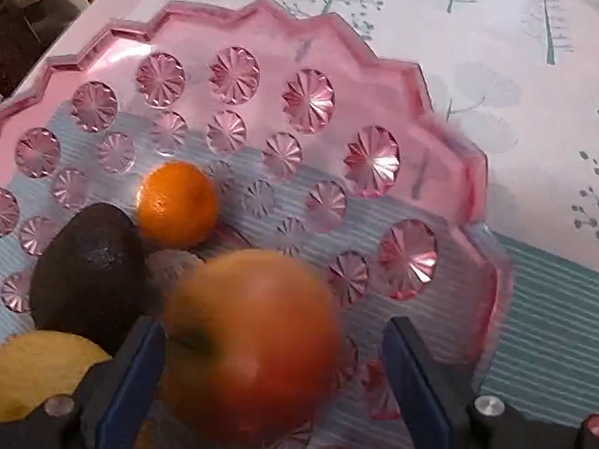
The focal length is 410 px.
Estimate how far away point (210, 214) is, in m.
0.188
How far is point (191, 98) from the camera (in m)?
0.209
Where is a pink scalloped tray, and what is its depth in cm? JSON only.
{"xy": [329, 156], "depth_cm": 17.7}
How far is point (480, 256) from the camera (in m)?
0.111
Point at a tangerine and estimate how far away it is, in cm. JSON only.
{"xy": [175, 199], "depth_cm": 18.0}
